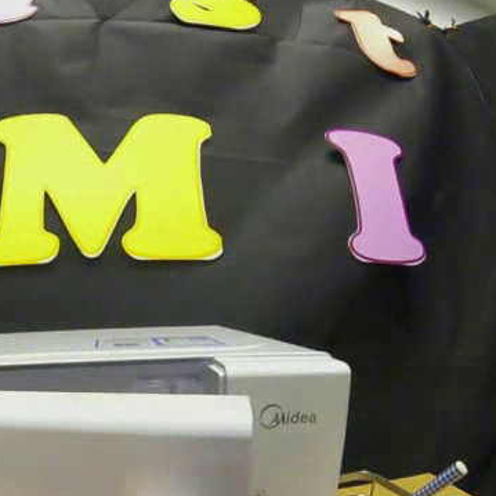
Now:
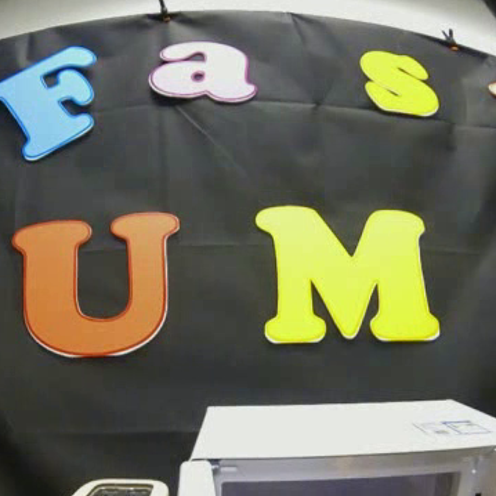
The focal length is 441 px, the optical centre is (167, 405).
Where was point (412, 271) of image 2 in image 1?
[187, 178]
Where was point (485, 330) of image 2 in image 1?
[288, 250]
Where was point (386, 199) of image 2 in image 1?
[165, 104]
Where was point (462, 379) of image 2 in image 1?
[258, 310]
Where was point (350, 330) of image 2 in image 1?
[93, 248]
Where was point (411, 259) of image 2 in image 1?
[187, 164]
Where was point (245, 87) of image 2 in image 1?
[25, 9]
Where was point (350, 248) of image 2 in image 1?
[104, 153]
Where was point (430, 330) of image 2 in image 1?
[208, 248]
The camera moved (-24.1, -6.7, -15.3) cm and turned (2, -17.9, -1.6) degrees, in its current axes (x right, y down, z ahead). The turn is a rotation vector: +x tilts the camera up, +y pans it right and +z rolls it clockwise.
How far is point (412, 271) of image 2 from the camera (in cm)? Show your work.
Same point in image 1: (187, 178)
Lens distortion: too large to triangulate
Depth by eye ~ 68.7 cm
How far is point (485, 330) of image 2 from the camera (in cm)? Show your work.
Same point in image 1: (288, 250)
Lens distortion: too large to triangulate
Depth by eye ~ 66.4 cm
